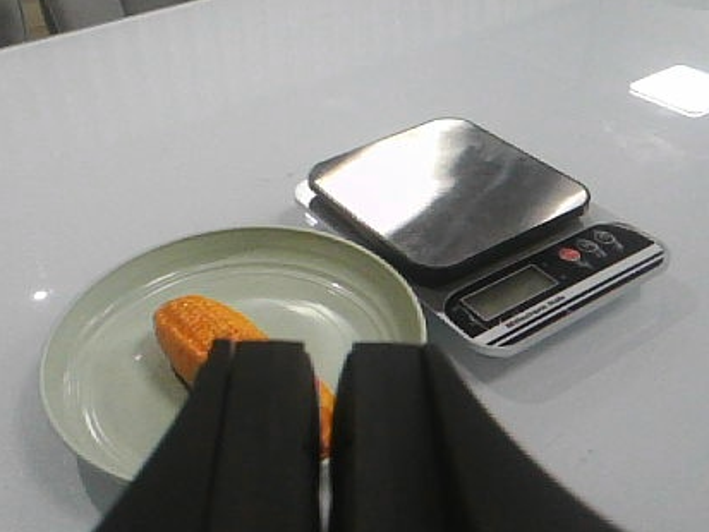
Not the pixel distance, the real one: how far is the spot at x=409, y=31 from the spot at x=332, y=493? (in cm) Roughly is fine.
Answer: 79 cm
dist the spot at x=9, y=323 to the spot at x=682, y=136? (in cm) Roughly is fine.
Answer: 50 cm
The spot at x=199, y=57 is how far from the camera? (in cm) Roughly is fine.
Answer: 81 cm
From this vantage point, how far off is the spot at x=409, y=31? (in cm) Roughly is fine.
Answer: 84 cm
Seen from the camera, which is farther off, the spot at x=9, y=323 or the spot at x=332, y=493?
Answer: the spot at x=9, y=323
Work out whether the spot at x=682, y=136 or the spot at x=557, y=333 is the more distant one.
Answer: the spot at x=682, y=136
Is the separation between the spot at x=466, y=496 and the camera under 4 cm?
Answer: no
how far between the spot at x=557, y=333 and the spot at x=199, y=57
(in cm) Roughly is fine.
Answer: 49 cm
